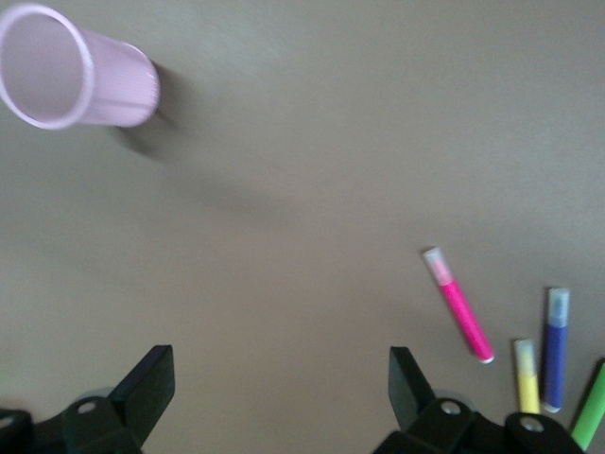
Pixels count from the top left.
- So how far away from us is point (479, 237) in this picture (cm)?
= 35.3
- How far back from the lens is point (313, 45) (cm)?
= 33.6
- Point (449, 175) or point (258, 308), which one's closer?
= point (449, 175)
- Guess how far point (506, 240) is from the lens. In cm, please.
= 34.8
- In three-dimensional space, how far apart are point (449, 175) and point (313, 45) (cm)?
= 17.4
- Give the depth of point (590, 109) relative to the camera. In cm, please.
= 31.0
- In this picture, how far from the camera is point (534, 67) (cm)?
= 30.9
